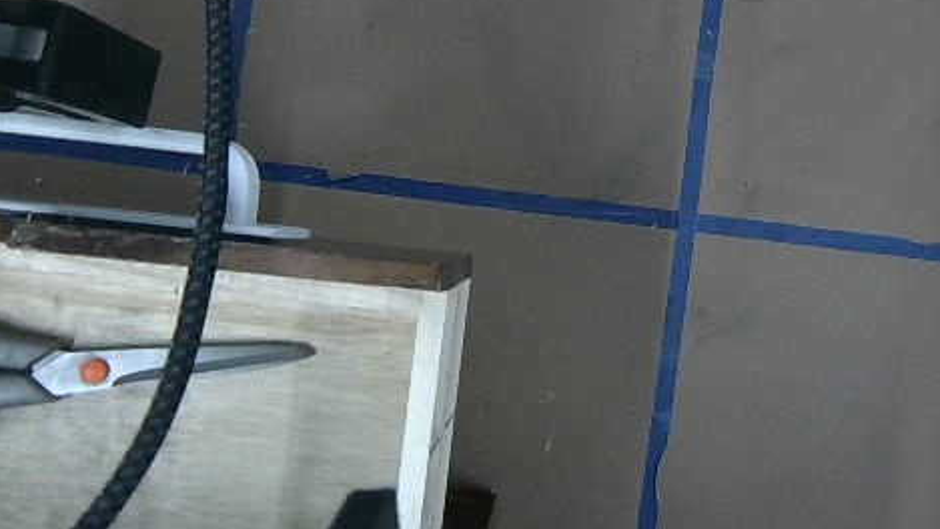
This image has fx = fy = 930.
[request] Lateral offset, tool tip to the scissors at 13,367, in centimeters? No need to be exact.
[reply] left: 23 centimeters
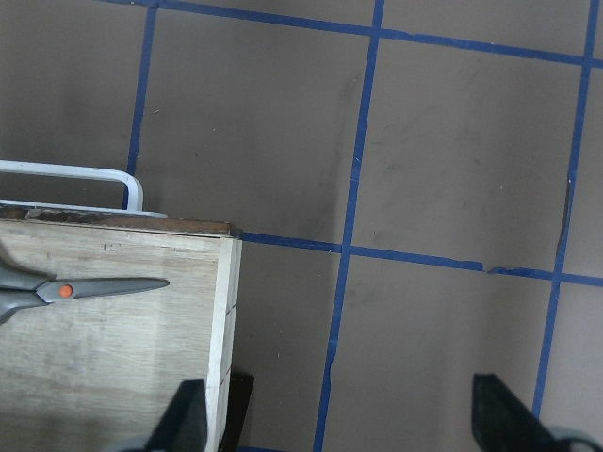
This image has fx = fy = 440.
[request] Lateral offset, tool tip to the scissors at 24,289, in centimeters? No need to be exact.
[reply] left: 24 centimeters
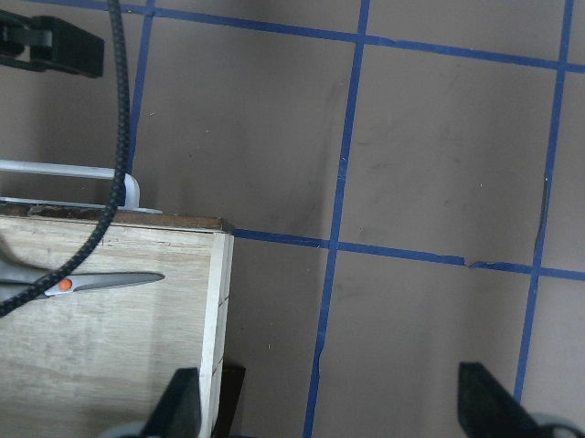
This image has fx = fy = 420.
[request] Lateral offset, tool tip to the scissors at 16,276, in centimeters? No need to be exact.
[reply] left: 25 centimeters
